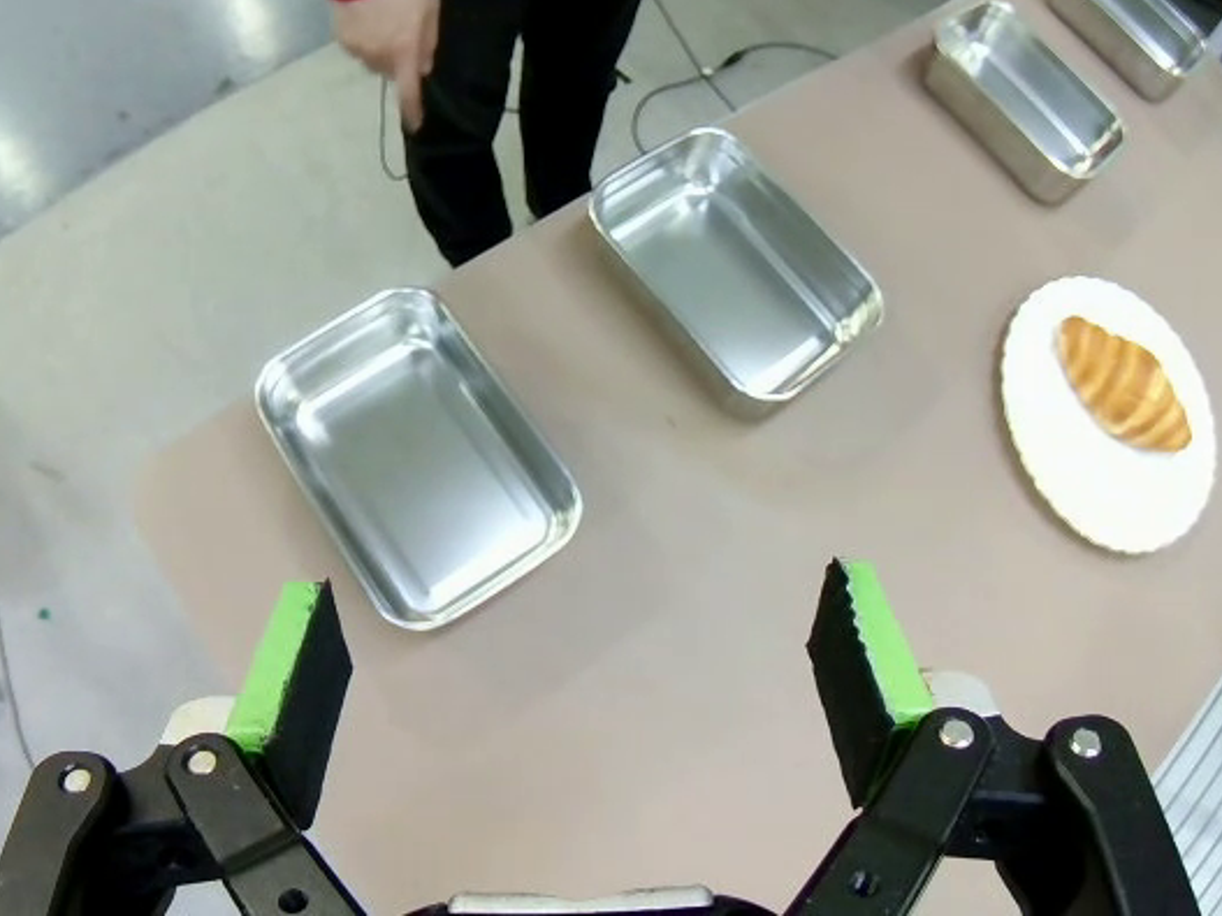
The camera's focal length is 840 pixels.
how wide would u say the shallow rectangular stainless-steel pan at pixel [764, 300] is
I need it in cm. 18.6 centimetres.
